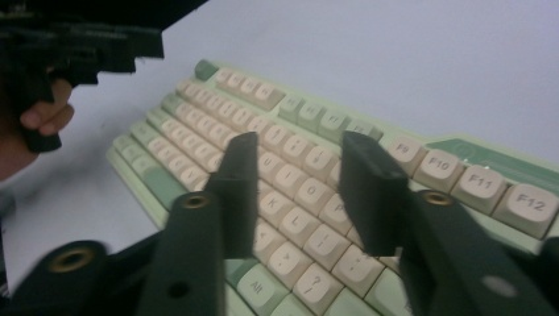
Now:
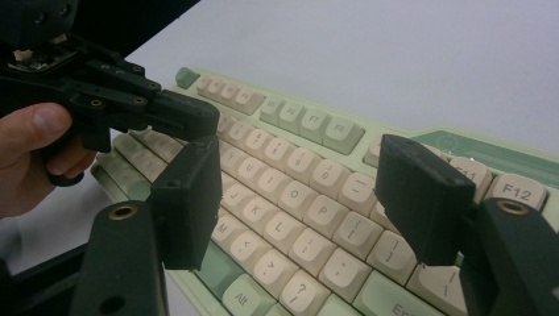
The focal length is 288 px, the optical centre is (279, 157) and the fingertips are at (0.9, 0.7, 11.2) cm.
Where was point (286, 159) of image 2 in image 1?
[304, 157]
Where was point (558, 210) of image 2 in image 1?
out of view
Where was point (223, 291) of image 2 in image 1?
[239, 279]
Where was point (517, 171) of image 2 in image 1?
[532, 183]
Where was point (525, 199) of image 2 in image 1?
[539, 209]
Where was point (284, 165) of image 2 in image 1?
[301, 162]
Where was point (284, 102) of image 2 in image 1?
[304, 100]
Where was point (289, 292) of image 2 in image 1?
[303, 284]
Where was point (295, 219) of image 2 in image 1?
[311, 214]
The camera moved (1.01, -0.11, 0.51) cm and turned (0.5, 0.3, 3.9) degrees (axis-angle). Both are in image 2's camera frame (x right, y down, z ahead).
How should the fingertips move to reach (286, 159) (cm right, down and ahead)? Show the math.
Same point in image 1: (304, 157)
Lens distortion: small
With the camera's turn undone = (304, 157) rotated by (-0.5, -0.3, -3.9) degrees = (303, 158)
Shift in x = 303 - 286 = 17 px
Pixels from centre = 303 - 279 = 24 px
Depth = (focal length * move right - pixels from centre * move ahead) / shift = (288 * 1.01 - 24 * 0.51) / 17 = (290.88 - 12.24) / 17 = 278.64 / 17 = 16.4 cm
Right of the camera = (x - centre x) * depth / focal length = (286 - 279) * 16.4 / 288 = 0.4 cm
Down from the camera = (y - centre y) * depth / focal length = (159 - 157) * 16.4 / 288 = 0.1 cm
Offset = (right, down, depth) - fingertips = (0.4, 0.1, 16.4) - (0.9, 0.7, 11.2) = (-0.5, -0.6, 5.2) cm
Would closing now pinch that exact spot? no
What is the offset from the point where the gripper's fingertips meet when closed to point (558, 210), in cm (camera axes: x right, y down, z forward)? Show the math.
Same point in image 1: out of view, so can't triangulate
Depth ≈ 10.6 cm
Right of the camera = (x - centre x) * depth / focal length = (558 - 279) * 10.6 / 288 = 10.3 cm
Down from the camera = (y - centre y) * depth / focal length = (210 - 157) * 10.6 / 288 = 2.0 cm
Offset = (right, down, depth) - fingertips = (10.3, 2.0, 10.6) - (0.9, 0.7, 11.2) = (9.4, 1.3, -0.6) cm
Would closing now pinch that exact spot? no
